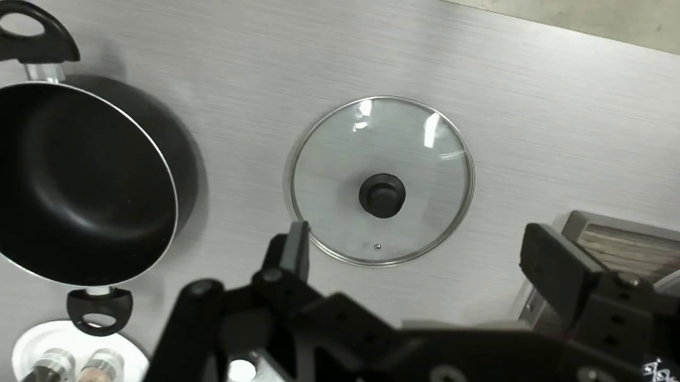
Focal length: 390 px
I'm trying to figure out the layout here. Is the dark knob on the left or the right of the pot handle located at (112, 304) in the photo?
Answer:
Right
The spot occupied by the lid located at (383, 168) is where the pot handle located at (112, 304) needs to end up; what move in the camera's left/right, up/down and forward/back directions gets it there?
Answer:
35.5 cm to the right, 17.7 cm up, 2.0 cm forward
Looking at the gripper camera image, is the dark knob wider than 3.7 cm?
Answer:
Yes
For moving the pot handle to the dark knob, state the direction in the image: up or down.
Answer:
Up
